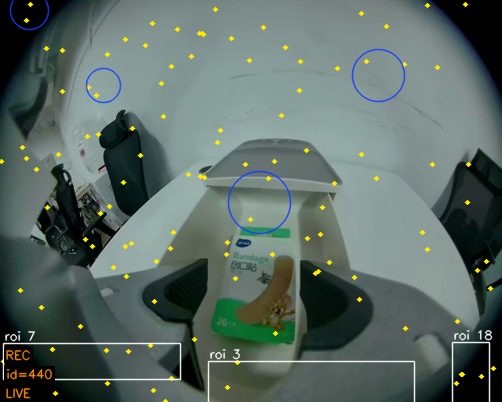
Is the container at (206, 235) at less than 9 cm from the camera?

no

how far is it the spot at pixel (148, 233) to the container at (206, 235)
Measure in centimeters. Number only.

16.9

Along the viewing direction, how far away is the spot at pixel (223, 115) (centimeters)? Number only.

39.5

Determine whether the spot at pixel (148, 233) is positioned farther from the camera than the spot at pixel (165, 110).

no

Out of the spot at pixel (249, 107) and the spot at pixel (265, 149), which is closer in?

spot at pixel (265, 149)

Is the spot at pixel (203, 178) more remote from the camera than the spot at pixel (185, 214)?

no

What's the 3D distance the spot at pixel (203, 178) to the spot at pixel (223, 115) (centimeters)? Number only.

37.7

